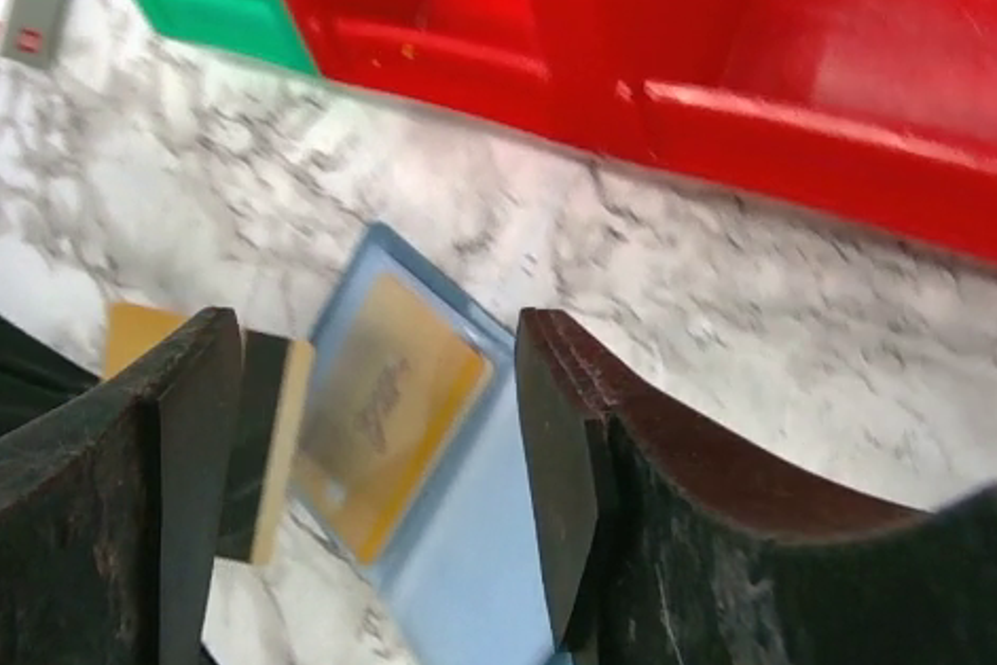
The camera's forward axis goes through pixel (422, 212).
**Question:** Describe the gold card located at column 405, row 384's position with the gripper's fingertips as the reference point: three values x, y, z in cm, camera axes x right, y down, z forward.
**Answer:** (0.1, 3.9, 15.7)

